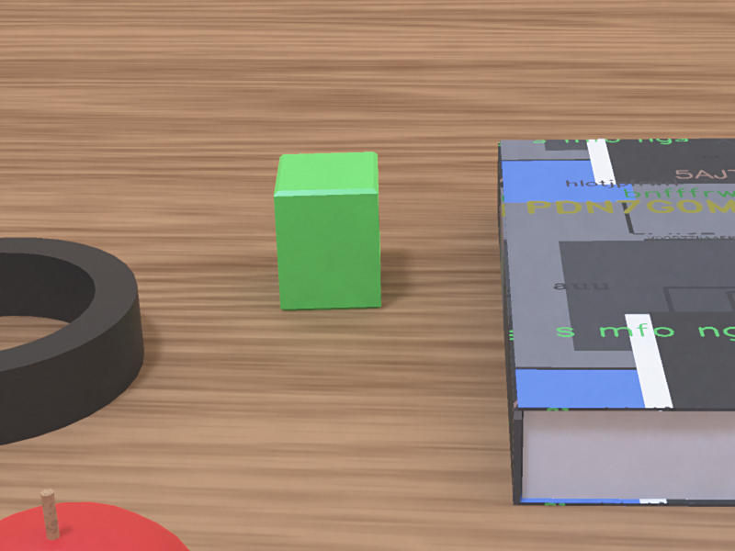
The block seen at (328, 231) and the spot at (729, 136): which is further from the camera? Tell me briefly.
The spot at (729, 136), I'd say.
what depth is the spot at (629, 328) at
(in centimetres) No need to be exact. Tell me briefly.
About 43 centimetres from the camera.
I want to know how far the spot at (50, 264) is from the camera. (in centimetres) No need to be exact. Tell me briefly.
Maybe 50 centimetres.
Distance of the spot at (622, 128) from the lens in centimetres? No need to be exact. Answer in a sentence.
Its depth is about 67 centimetres.
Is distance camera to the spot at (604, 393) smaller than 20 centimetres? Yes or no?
No.
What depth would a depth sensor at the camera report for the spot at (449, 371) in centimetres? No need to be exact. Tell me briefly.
Depth: 47 centimetres.
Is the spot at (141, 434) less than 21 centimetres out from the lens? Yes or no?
No.
